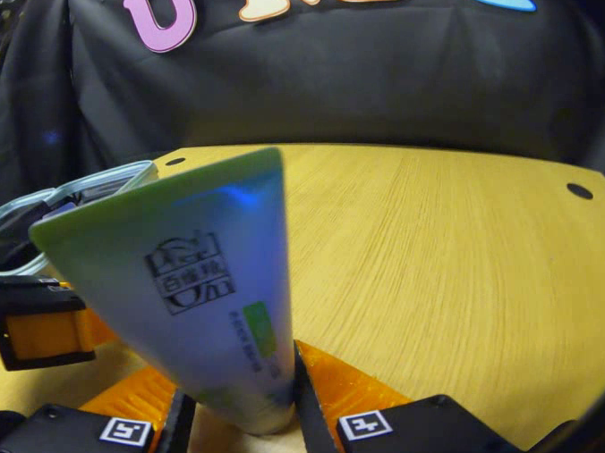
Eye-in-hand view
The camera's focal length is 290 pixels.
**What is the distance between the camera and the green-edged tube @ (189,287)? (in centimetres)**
5.4 centimetres.

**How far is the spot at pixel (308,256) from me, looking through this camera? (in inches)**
10.9 inches.

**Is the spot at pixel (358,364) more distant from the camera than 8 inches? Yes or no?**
No.

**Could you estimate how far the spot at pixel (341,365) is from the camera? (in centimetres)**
11.7 centimetres.

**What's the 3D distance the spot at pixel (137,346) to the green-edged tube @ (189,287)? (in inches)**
1.1 inches.

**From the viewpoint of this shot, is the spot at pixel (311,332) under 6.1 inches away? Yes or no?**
No.

